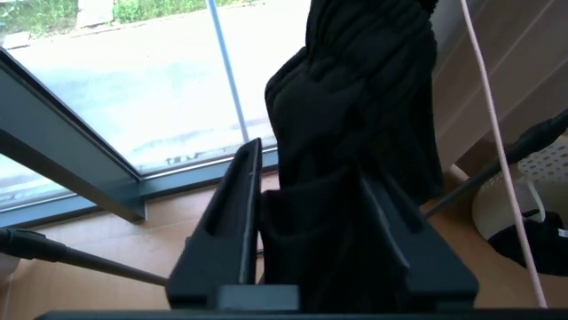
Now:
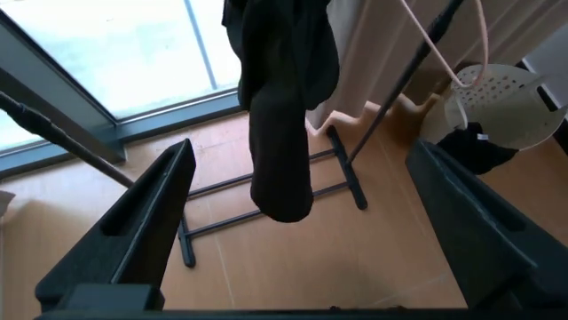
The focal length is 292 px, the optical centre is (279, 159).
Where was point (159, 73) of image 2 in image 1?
[190, 131]
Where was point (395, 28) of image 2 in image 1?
[459, 105]
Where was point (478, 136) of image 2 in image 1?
[560, 232]
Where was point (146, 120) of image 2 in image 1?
[175, 175]
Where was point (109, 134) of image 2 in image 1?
[129, 191]
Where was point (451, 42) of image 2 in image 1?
[518, 115]
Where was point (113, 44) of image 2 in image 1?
[146, 104]
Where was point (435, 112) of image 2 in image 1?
[494, 188]
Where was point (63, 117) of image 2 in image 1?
[85, 179]
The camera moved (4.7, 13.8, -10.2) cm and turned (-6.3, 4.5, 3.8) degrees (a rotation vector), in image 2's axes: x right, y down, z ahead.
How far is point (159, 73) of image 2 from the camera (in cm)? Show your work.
Match in image 1: (190, 131)
Lens distortion: small
Without the rotation = (190, 131) rotated by (6.3, -4.5, -3.8) degrees = (160, 104)
Parallax in y = 104 − 73 = 31 px
Pixels from centre = 104 − 159 = -55 px
Depth = (focal length × move down − pixels from centre × move ahead) / parallax = (292 × 13.8 − (-55) × (-10.2)) / 31 = (4029.6 − 561) / 31 = 3468.6 / 31 = 111.9 cm
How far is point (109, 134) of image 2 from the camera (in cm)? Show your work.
Match in image 1: (129, 191)
Lens distortion: small
Without the rotation = (129, 191) rotated by (6.3, -4.5, -3.8) degrees = (102, 170)
Parallax in y = 170 − 134 = 36 px
Pixels from centre = 170 − 159 = 11 px
Depth = (focal length × move down − pixels from centre × move ahead) / parallax = (292 × 13.8 − 11 × (-10.2)) / 36 = (4029.6 − (-112.2)) / 36 = 4141.8 / 36 = 115.1 cm
